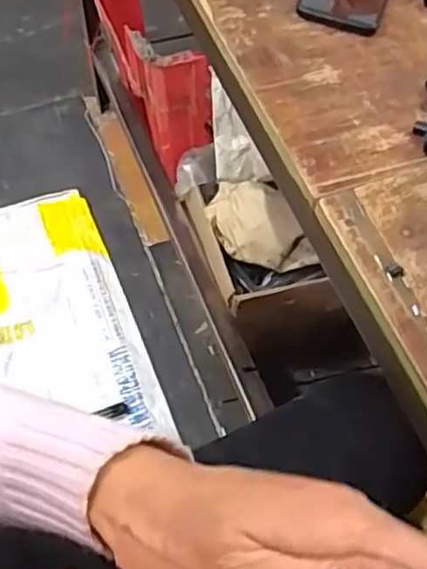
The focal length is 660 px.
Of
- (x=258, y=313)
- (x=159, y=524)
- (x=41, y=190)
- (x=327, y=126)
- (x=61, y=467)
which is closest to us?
(x=159, y=524)

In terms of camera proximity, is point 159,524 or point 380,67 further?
point 380,67

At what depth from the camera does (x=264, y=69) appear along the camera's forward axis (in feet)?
1.731

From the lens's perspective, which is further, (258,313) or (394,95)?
(258,313)

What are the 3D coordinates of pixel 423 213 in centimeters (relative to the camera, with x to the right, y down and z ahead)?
(15.3, -5.2, 46.0)

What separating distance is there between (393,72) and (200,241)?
603 mm

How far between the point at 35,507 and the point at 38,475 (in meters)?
0.017

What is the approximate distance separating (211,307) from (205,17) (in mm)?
602

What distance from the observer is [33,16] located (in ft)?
5.139

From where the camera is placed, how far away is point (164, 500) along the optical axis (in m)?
0.238

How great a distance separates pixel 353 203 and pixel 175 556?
1.005ft

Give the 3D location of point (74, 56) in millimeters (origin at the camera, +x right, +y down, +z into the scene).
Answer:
(-305, -509, 1467)

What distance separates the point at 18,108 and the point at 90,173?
0.233 m

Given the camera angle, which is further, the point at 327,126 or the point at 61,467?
the point at 327,126

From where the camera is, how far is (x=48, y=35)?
152.2 cm

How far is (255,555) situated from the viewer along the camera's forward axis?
20.6 cm

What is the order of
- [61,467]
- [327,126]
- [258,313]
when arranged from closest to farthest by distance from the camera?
[61,467] < [327,126] < [258,313]

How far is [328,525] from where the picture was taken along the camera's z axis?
0.683ft

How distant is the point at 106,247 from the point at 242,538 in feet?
3.670

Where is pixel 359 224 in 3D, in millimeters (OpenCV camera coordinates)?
(105, -43, 457)

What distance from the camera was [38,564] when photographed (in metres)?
0.432

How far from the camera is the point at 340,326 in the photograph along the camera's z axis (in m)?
1.082

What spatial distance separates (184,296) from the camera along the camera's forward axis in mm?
1249
